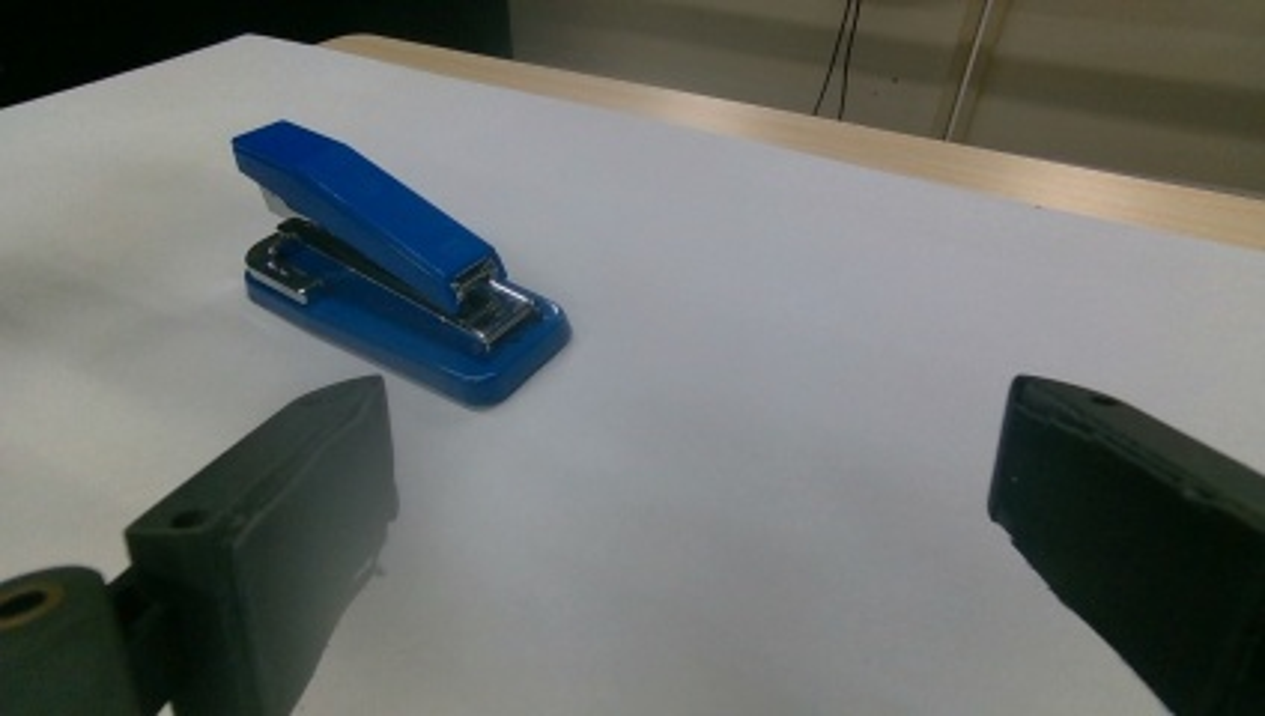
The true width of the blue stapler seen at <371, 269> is 5.9 centimetres.
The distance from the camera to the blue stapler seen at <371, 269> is 22.6 centimetres.
